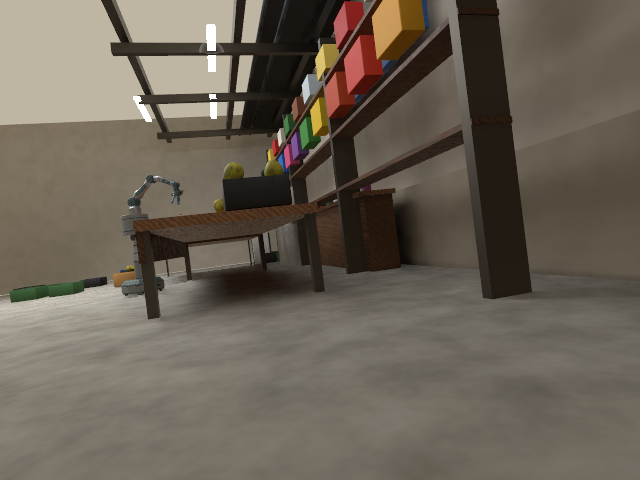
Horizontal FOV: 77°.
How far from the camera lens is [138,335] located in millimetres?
2394

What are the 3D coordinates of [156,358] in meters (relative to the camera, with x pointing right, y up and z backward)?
(-0.732, -0.530, -1.789)

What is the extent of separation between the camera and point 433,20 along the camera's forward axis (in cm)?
387.1

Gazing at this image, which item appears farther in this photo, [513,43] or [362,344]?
[513,43]

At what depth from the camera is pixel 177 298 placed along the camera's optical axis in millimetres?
4208

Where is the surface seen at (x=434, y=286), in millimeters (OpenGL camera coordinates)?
(821, -333, -2864)

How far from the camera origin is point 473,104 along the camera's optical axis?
2.167 metres

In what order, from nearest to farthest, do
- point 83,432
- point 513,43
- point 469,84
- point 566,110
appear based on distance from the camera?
point 83,432, point 469,84, point 566,110, point 513,43

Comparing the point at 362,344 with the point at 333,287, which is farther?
the point at 333,287

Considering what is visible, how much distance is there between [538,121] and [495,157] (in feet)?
3.033

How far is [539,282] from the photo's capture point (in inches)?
98.49

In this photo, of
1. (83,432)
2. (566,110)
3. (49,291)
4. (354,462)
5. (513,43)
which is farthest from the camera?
(49,291)

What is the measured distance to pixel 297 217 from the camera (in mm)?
3681

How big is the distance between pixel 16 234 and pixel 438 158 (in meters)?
11.149

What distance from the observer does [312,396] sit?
3.726ft

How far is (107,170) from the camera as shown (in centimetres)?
1101.0

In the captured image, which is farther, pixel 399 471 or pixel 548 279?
pixel 548 279

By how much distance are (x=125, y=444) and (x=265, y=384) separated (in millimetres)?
428

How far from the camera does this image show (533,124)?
2.856 metres

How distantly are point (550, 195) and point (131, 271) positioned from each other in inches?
296.11

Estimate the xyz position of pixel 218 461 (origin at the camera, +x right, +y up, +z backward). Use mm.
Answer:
(-215, -470, -848)

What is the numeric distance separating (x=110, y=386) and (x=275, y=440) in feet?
2.853

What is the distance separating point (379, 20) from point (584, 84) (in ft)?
4.875
